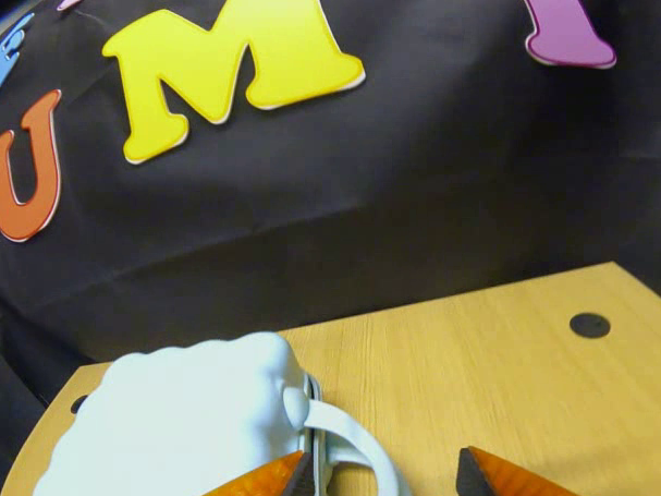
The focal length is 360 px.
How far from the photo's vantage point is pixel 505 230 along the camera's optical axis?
1.341 feet

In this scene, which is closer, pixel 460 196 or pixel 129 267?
pixel 460 196

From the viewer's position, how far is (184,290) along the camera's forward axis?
486 mm

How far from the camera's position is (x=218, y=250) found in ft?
1.488

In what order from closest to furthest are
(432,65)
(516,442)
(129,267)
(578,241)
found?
(516,442)
(432,65)
(578,241)
(129,267)

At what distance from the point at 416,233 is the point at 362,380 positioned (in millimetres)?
213

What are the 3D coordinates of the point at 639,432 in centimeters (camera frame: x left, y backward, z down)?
(-26.4, -16.5, 16.8)

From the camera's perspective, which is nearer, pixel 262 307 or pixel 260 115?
pixel 260 115

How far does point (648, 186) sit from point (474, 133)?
0.956 feet

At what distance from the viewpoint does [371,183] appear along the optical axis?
40.3cm

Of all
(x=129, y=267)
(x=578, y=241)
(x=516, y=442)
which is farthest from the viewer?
(x=129, y=267)

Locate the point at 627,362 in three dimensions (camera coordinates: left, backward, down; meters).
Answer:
(-0.307, -0.241, 0.121)

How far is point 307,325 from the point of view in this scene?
1.623 feet

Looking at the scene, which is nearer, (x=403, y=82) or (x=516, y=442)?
(x=516, y=442)

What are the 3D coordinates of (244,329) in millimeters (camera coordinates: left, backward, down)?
(136, -510, 137)

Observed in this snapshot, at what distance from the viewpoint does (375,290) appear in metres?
0.464

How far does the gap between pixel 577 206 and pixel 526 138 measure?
129mm

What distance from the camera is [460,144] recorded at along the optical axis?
372mm

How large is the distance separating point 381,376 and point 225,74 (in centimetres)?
45.0

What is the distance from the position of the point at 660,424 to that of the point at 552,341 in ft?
0.554

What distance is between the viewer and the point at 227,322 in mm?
504

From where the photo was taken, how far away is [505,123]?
35.2 cm

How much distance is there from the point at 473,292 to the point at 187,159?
440 millimetres
